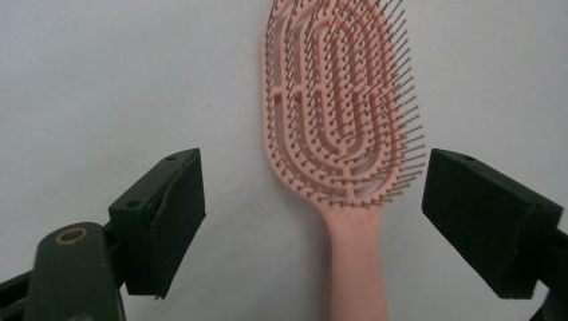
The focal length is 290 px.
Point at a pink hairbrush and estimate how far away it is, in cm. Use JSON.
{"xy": [343, 146], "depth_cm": 14.3}
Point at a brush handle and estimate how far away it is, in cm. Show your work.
Location: (358, 289)
Endpoints: (331, 266), (379, 263)
Apparent size = sqrt((379 - 331)^2 + (266 - 263)^2) = 48 px
Physical size ≈ 2.1 cm
Distance from the camera = focal length * physical size / apparent size = 290 * 2.1 / 48 = 12.7 cm
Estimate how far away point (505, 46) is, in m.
0.179
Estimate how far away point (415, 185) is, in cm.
15.6
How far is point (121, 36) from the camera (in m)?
0.149
